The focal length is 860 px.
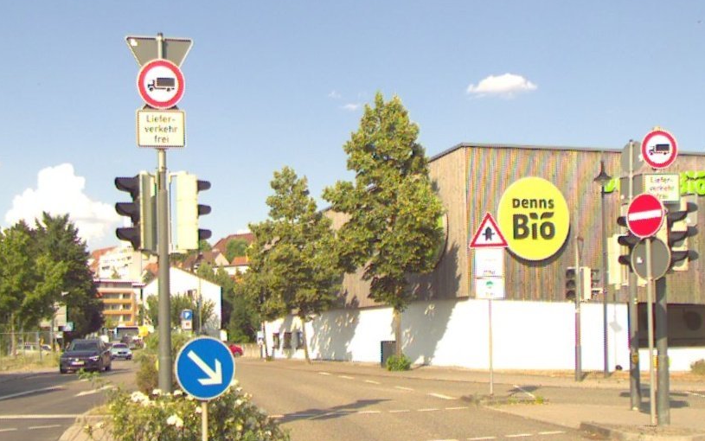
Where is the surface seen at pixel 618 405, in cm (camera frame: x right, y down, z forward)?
(511, 348, 1706)

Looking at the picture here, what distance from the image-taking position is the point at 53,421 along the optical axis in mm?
12700

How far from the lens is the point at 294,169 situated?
42951 millimetres

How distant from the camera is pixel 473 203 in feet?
107

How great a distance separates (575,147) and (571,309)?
19.4 ft

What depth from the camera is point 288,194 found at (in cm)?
4269

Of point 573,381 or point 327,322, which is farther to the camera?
point 327,322

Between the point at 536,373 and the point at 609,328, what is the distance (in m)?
7.35

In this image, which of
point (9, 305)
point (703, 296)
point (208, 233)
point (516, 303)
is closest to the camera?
point (208, 233)

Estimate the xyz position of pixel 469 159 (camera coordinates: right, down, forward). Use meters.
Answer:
(4.17, -2.07, 32.72)

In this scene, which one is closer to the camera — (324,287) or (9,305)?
(324,287)

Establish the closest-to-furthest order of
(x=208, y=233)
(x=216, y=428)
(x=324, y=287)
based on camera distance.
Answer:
(x=216, y=428)
(x=208, y=233)
(x=324, y=287)

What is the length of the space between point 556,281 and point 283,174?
1559 cm

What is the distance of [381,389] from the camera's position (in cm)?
2072

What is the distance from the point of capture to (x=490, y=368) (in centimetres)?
2933

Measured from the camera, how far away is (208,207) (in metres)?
10.6

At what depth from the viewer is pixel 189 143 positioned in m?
10.7

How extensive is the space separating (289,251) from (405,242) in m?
10.1

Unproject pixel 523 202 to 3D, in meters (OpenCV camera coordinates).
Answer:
(6.20, -0.54, 32.90)

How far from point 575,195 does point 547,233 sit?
2071mm

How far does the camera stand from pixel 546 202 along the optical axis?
33154 mm

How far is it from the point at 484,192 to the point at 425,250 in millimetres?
3306

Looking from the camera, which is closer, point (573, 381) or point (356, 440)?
point (356, 440)
